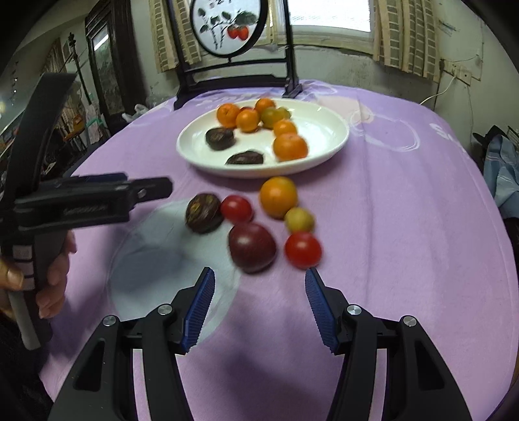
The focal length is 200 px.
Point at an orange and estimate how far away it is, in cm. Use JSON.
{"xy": [278, 192], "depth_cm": 17.7}
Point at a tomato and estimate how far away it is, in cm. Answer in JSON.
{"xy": [303, 250], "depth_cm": 14.4}
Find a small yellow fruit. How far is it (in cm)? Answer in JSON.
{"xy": [298, 218], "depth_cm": 16.6}
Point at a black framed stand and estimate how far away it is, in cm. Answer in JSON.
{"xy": [190, 88], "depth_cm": 50.9}
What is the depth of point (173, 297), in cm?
15.2
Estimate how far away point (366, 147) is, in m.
0.253
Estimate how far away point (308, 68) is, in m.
0.811
